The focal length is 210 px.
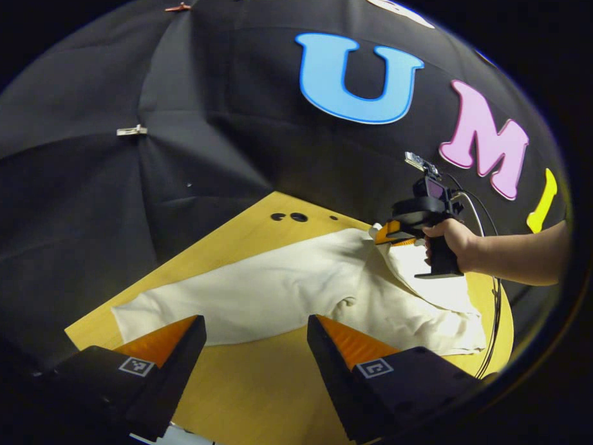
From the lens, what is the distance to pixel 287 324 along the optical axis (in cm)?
29.3

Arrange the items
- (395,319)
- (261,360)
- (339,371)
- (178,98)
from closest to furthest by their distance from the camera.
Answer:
(339,371) < (261,360) < (395,319) < (178,98)

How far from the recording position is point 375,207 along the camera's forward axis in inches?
25.68

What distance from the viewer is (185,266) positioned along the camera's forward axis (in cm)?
36.8

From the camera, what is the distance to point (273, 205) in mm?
707

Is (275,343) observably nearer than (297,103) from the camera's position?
Yes

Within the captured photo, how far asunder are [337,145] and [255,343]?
0.572m

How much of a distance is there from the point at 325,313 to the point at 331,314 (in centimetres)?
1.3

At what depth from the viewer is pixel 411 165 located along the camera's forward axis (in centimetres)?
50.9

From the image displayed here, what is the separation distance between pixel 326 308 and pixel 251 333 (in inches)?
5.54

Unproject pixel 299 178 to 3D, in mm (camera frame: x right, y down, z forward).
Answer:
(14, -165, 673)

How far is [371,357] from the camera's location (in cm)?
8.4

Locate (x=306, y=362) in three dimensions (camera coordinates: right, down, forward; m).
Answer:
(0.028, 0.241, 0.249)

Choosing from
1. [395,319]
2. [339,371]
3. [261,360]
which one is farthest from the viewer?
[395,319]

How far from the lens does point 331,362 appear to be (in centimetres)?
8.7

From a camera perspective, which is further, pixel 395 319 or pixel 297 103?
pixel 297 103

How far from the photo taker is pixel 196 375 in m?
0.182

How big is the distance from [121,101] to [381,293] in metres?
0.878

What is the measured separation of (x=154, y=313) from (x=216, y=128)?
2.018ft

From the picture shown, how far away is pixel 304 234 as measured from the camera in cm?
58.1

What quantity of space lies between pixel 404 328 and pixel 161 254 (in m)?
0.808

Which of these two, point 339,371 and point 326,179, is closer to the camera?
point 339,371

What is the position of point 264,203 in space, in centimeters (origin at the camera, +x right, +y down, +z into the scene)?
(-11.0, -7.4, 70.5)
